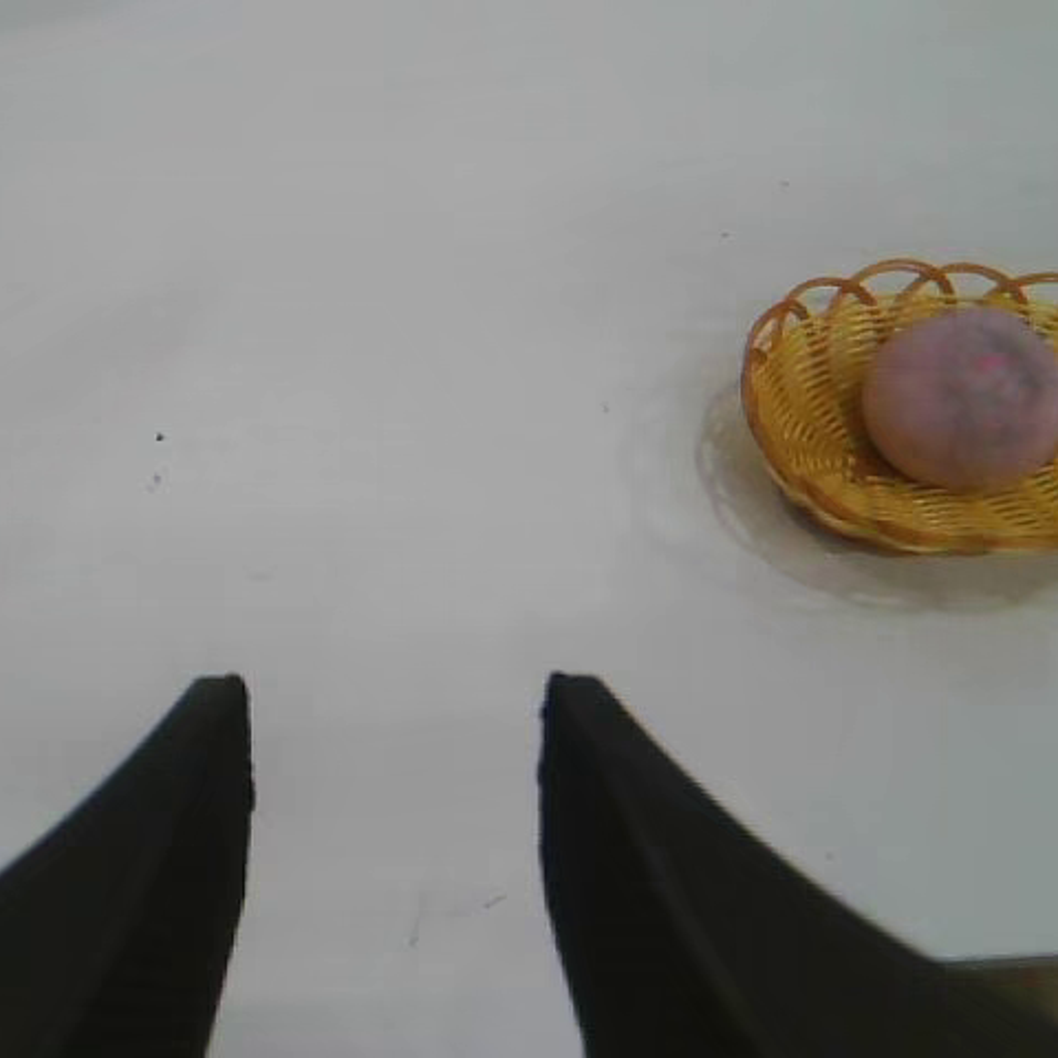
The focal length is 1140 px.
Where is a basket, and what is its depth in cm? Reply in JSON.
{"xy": [810, 441], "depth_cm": 39.6}
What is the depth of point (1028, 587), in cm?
39.9
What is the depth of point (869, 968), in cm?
7.1
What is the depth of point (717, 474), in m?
0.44
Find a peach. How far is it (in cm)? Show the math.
Location: (966, 400)
Endpoints: (966, 307), (966, 490)
Apparent span = 490 - 307 = 183 px
Real span ≈ 6.2 cm
Distance from the camera = focal length * real span / apparent span = 1140 * 6.2 / 183 = 38.6 cm
